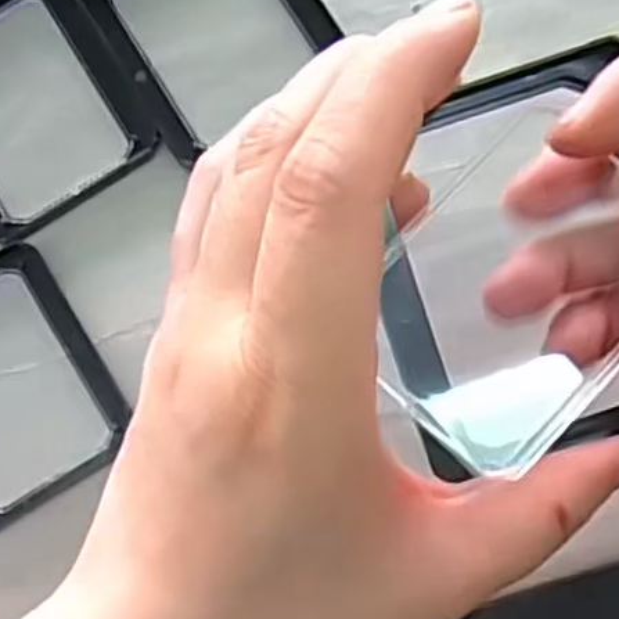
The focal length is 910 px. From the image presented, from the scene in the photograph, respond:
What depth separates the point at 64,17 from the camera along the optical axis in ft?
1.065

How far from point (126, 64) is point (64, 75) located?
0.022 metres

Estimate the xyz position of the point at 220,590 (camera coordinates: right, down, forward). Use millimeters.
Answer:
(-17, 53, 166)

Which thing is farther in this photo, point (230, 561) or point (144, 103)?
point (144, 103)

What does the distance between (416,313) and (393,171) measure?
5.0 centimetres

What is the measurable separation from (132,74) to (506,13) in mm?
127

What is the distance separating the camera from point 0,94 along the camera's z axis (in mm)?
322

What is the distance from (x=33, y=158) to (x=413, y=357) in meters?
0.180

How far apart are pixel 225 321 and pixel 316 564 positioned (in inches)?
1.86

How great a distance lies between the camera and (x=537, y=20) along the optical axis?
0.318 m

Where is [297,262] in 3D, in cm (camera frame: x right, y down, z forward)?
(-0.2, -0.7, 14.9)

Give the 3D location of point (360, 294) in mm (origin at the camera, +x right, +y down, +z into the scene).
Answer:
(8, -2, 151)

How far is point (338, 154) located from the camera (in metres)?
0.147

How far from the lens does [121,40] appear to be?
0.322 meters

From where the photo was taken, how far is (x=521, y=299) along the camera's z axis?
20.9cm

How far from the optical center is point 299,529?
161 millimetres

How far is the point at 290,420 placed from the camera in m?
0.153

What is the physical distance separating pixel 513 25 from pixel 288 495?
21.5cm

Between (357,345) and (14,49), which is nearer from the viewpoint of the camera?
(357,345)

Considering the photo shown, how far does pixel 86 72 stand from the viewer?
0.321 m
